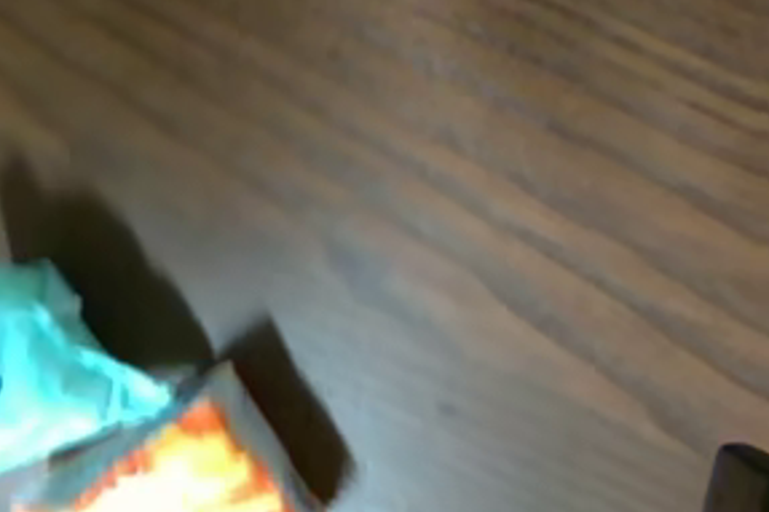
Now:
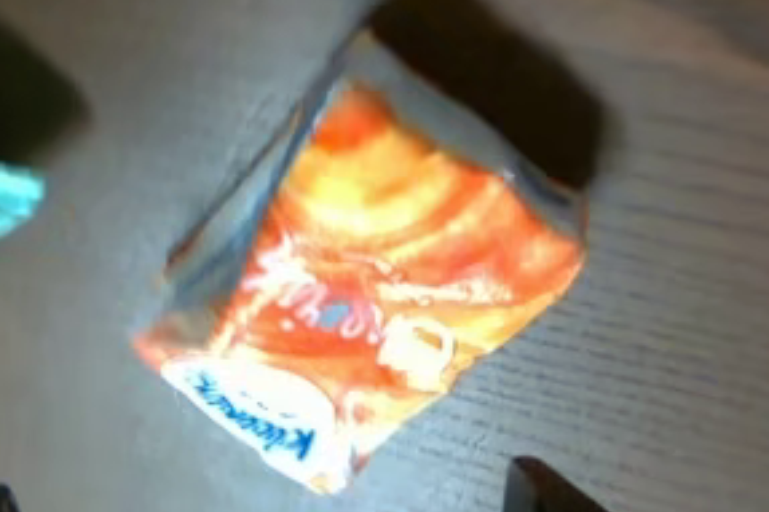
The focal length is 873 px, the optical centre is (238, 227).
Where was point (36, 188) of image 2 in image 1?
[166, 399]
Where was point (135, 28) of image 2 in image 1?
[262, 304]
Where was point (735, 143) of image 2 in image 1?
[649, 484]
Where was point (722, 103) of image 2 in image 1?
[644, 455]
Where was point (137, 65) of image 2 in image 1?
[256, 330]
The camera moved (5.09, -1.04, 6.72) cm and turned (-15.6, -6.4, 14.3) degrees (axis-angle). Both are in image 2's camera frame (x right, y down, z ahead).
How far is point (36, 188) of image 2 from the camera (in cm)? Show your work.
Match in image 1: (166, 399)
Lens distortion: small
Without the rotation = (166, 399) rotated by (15.6, 6.4, -14.3) degrees = (278, 161)
Shift in x = 278 - 36 = 242 px
Pixels from centre = 278 - 238 = 40 px
Depth = (focal length * move right - pixels from centre * move ahead) / shift = (873 * 5.09 - 40 * 6.72) / 242 = (4443.57 - 268.8) / 242 = 4174.77 / 242 = 17.3 cm
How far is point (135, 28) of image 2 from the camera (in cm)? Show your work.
Match in image 1: (262, 304)
Lens distortion: small
Without the rotation = (262, 304) rotated by (15.6, 6.4, -14.3) degrees = (350, 45)
Shift in x = 350 - 135 = 215 px
Pixels from centre = 350 - 238 = 112 px
Depth = (focal length * move right - pixels from centre * move ahead) / shift = (873 * 5.09 - 112 * 6.72) / 215 = (4443.57 - 752.64) / 215 = 3690.93 / 215 = 17.2 cm
